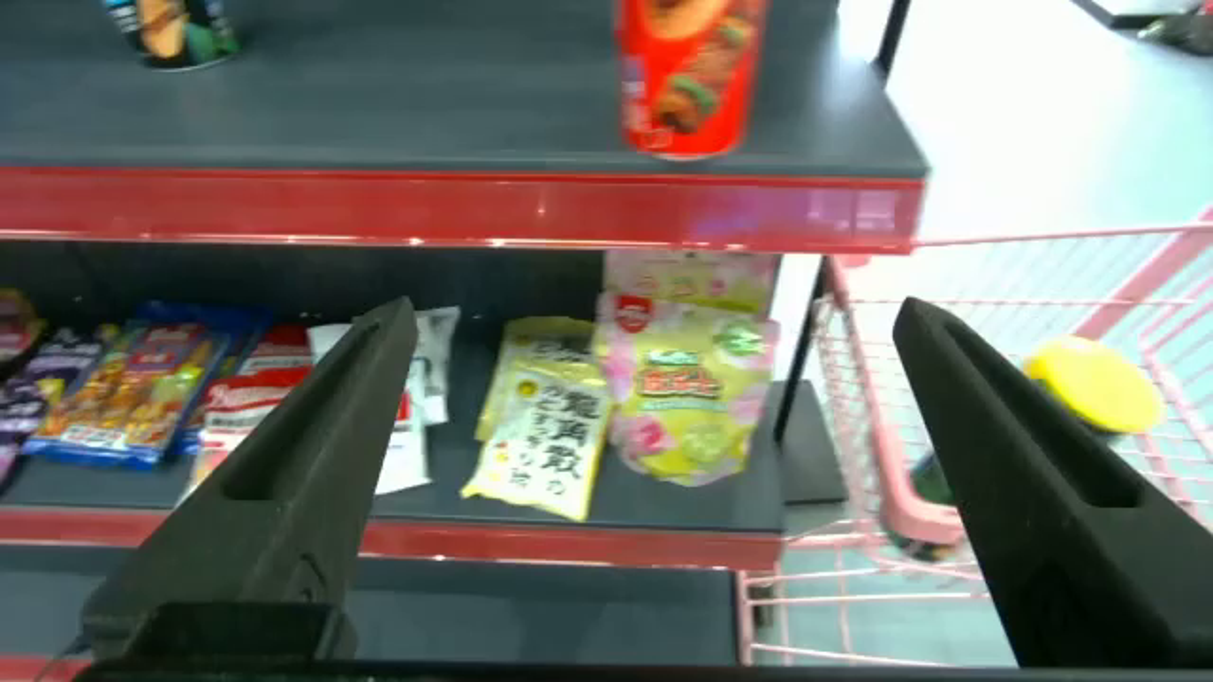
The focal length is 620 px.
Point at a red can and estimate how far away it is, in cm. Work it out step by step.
Pixel: (687, 72)
Edge pixels: (622, 79), (751, 79)
Span in the image = 751 - 622 = 129 px
Real span ≈ 6.4 cm
Depth = focal length · real span / span in the image = 620 · 6.4 / 129 = 30.8 cm
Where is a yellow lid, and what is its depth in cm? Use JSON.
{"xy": [1094, 387], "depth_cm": 36.6}
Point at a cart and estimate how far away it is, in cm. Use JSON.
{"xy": [893, 466], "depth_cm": 43.2}
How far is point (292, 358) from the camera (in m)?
0.761
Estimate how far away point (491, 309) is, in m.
0.826
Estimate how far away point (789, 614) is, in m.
1.022
